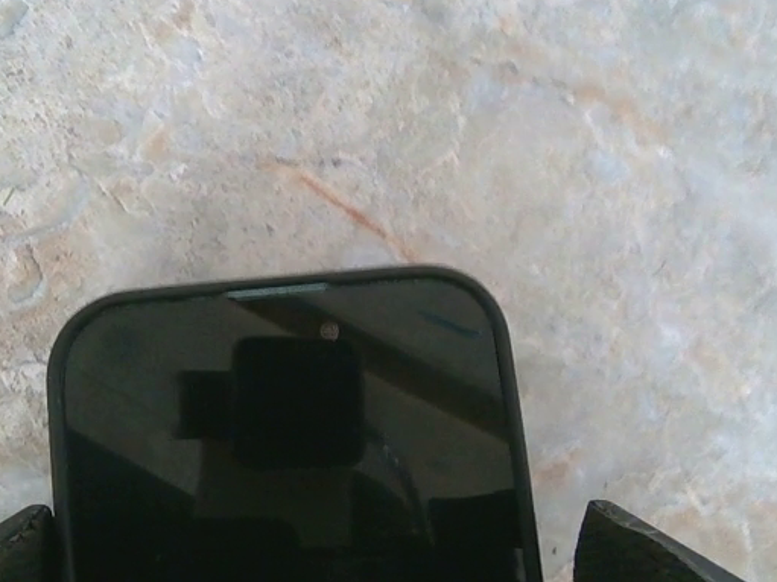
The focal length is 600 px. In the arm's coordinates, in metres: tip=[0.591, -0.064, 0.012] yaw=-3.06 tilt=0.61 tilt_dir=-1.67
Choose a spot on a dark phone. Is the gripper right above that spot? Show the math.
Dark phone: at (291, 480)
Spot straight below the gripper: (318, 536)
Offset right in the image ≈ -0.004 m
Offset up in the image ≈ 0.008 m
Image right, in the arm's axes = (cos(yaw), sin(yaw)) = (cos(-3.06), sin(-3.06)) = (-0.997, -0.082)
Image up, in the arm's axes = (-sin(yaw), cos(yaw)) = (0.082, -0.997)
Move = offset right × image right + offset up × image up = -0.004 × (-0.997, -0.082) + 0.008 × (0.082, -0.997) = (0.005, -0.008) m
Goal = tip + move = (0.591, -0.064) + (0.005, -0.008) = (0.596, -0.072) m
Distance to move = √(0.005² + (-0.008)²) = 0.009 m
Lined up (within 0.02 m)? 0.009 < 0.02, so yes
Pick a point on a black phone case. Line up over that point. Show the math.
Black phone case: at (396, 272)
Spot straight below the gripper: (318, 536)
Offset right in the image ≈ 0.014 m
Offset up in the image ≈ 0.043 m
Image right, in the arm's axes = (cos(yaw), sin(yaw)) = (cos(-3.06), sin(-3.06)) = (-0.997, -0.082)
Image up, in the arm's axes = (-sin(yaw), cos(yaw)) = (0.082, -0.997)
Move = offset right × image right + offset up × image up = 0.014 × (-0.997, -0.082) + 0.043 × (0.082, -0.997) = (-0.010, -0.044) m
Goal = tip + move = (0.591, -0.064) + (-0.010, -0.044) = (0.581, -0.108) m
Distance to move = √((-0.010)² + (-0.044)²) = 0.045 m
Lined up before the move (within 0.02 m)? 0.045 ≥ 0.02, so no
